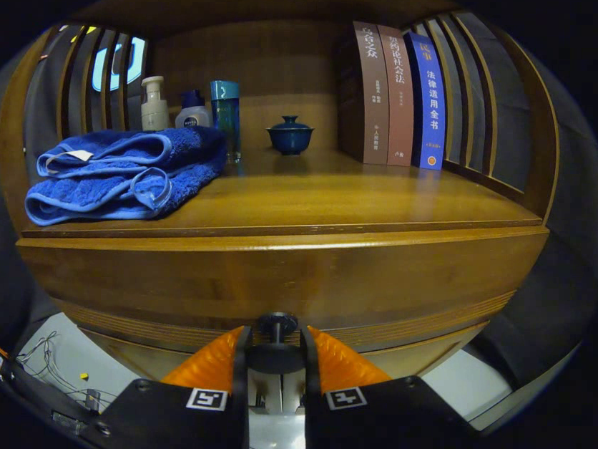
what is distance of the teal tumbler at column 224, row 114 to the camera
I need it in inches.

Around 10.9 in

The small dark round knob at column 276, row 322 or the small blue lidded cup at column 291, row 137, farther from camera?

The small blue lidded cup

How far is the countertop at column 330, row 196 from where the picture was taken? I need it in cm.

Around 16.8 cm

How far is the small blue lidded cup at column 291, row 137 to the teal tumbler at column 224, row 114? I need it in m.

Around 0.101 m

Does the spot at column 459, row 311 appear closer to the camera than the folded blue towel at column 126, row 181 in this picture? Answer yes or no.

No

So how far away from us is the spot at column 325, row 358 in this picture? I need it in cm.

Around 9.5 cm

